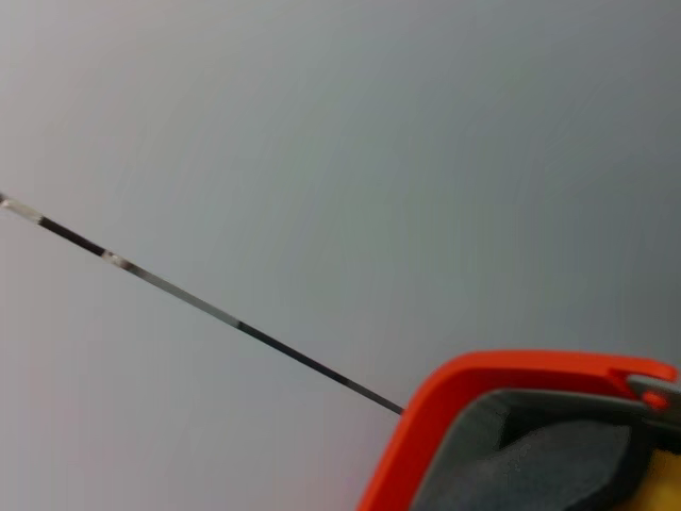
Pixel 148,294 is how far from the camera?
32.6 centimeters

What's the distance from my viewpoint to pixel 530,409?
29.3 centimeters

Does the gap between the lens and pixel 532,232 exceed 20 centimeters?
yes

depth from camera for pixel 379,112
34.8 centimeters

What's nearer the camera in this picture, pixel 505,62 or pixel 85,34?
pixel 85,34

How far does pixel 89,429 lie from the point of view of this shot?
32.8 centimeters

